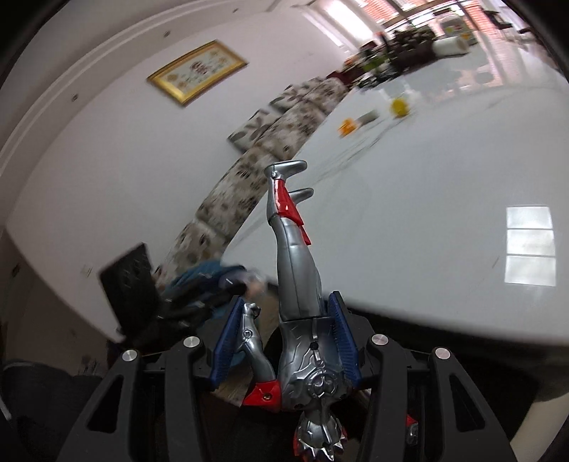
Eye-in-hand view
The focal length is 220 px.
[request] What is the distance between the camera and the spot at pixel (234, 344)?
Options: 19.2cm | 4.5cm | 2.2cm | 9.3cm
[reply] 9.3cm
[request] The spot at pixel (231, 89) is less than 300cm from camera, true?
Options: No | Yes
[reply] Yes
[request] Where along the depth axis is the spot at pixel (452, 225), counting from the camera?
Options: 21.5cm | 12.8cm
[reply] 12.8cm
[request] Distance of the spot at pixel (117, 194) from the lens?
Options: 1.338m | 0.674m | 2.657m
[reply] 1.338m
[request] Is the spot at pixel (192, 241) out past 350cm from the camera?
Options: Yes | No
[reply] No
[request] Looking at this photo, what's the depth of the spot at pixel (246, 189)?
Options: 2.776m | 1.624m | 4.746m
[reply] 1.624m
